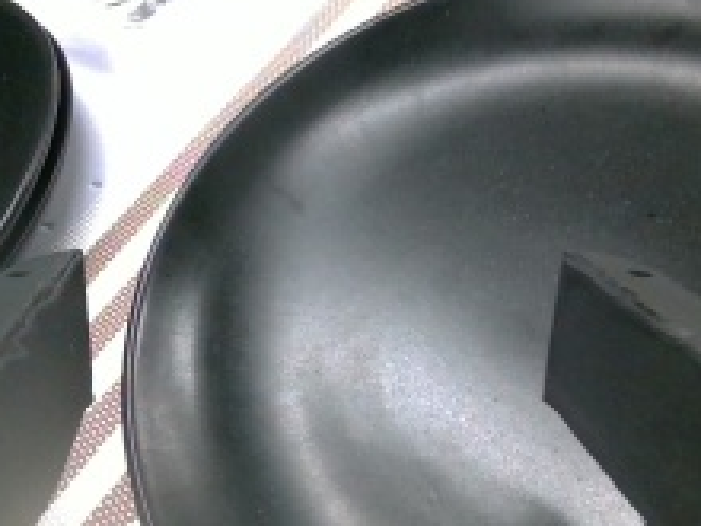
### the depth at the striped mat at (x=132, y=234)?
Estimated at 22.3 cm.

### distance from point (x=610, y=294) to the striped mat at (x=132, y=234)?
Straight line: 16.8 cm.

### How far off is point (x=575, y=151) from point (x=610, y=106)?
1.7 cm or so.

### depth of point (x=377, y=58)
Around 21.1 cm.

